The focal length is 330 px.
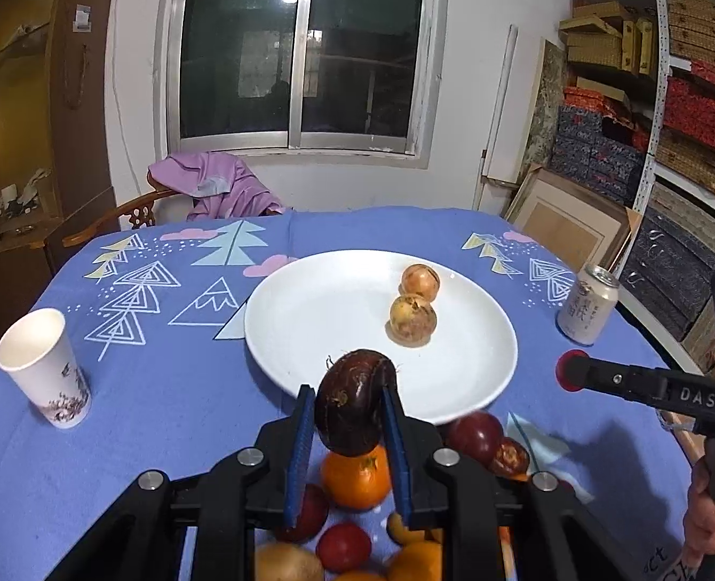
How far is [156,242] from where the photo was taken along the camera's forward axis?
0.450m

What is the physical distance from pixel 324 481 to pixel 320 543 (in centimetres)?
4.1

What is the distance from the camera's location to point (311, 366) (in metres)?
0.273

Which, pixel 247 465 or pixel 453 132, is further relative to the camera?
pixel 453 132

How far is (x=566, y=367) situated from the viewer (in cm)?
17.0

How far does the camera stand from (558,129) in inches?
50.92

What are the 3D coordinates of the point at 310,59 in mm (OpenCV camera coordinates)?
(-189, -991, 1135)

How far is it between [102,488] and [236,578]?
8.52 inches

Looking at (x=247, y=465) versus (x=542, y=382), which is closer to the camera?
(x=247, y=465)

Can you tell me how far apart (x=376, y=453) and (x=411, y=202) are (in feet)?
4.628

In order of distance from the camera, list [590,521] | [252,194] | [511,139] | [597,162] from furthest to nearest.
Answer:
1. [511,139]
2. [597,162]
3. [252,194]
4. [590,521]

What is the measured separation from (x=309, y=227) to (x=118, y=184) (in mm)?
1140

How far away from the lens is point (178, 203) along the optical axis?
3.765 ft

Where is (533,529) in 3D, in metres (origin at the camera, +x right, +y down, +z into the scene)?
(0.039, 0.050, 0.049)

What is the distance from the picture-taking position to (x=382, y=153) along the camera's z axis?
55.11 inches

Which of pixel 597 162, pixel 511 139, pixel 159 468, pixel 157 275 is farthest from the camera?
pixel 511 139

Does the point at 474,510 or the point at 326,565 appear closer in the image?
the point at 474,510

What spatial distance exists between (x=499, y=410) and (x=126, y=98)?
1500 mm

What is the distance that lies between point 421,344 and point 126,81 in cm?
141.8

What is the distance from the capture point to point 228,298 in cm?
35.0

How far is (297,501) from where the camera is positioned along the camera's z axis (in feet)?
0.211

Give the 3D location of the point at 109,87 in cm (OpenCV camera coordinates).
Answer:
(-96.8, -83.8, 83.1)

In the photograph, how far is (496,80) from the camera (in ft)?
3.894
